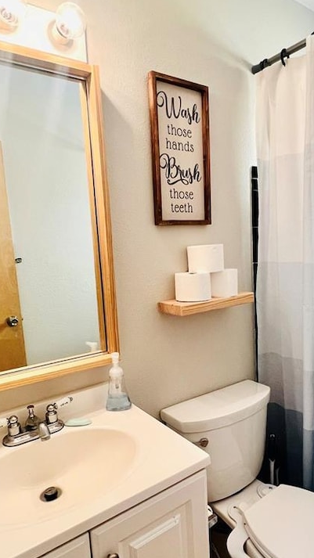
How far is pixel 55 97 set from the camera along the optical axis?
108 centimetres

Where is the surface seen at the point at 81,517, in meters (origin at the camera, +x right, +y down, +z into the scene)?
(-0.15, 0.47, 0.68)

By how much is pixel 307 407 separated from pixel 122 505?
0.97 meters

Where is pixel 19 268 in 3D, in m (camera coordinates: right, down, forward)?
(-0.39, -0.03, 1.05)

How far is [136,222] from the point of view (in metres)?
1.21

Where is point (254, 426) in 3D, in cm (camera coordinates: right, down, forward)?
(36, 55, 128)

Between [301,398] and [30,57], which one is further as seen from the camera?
[301,398]

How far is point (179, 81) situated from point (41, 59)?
476 mm

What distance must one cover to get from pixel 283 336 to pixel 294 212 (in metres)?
0.52

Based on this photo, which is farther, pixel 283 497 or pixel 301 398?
pixel 301 398

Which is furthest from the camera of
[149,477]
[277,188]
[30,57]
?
[277,188]

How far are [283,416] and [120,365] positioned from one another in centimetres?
88

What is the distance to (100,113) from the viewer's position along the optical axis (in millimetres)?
1085

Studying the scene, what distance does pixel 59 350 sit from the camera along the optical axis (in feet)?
3.60

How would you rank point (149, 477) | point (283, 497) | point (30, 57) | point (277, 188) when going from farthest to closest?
point (277, 188) > point (283, 497) > point (30, 57) > point (149, 477)

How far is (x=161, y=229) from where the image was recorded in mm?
1269

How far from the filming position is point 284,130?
4.73 ft

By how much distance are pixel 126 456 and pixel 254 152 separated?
1.28 metres

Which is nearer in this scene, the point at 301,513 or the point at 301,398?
the point at 301,513

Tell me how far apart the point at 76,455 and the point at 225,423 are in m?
0.51

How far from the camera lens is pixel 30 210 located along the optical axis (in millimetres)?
1064

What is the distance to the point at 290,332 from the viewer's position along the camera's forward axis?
4.87 ft

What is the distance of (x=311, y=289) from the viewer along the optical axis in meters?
1.38
